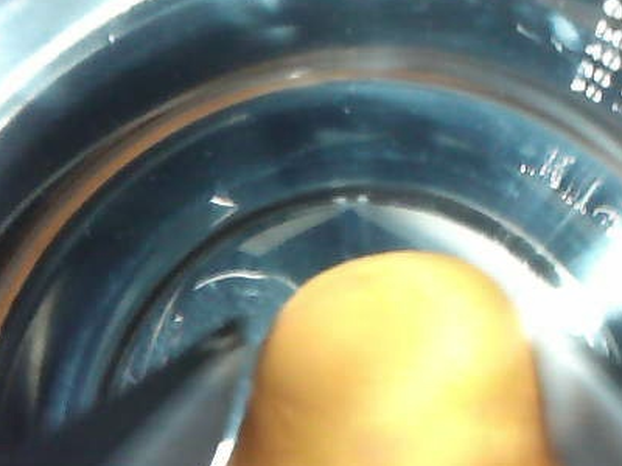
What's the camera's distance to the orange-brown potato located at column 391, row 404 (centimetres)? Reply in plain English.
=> Estimated at 9.7cm.
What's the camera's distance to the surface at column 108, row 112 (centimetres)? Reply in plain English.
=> It's about 15.9cm away.
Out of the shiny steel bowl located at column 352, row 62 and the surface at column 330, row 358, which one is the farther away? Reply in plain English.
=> The shiny steel bowl located at column 352, row 62 lies farther out.
